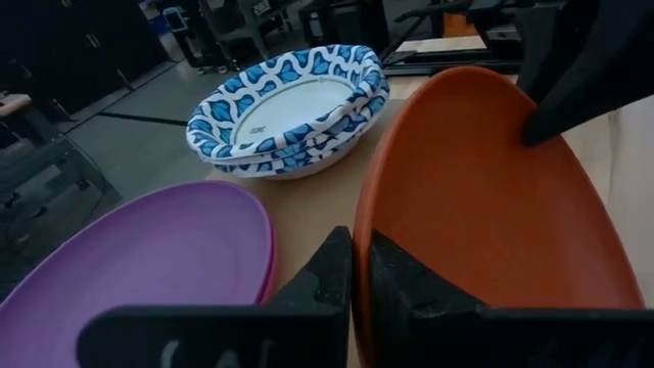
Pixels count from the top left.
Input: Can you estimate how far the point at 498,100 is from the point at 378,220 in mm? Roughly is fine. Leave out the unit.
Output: 103
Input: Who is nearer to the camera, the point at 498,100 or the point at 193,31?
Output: point at 498,100
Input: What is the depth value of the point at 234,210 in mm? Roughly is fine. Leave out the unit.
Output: 252
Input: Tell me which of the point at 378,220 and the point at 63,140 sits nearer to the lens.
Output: point at 378,220
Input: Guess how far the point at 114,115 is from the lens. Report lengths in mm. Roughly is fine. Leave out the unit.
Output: 4074
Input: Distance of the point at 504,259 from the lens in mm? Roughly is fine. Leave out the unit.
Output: 166
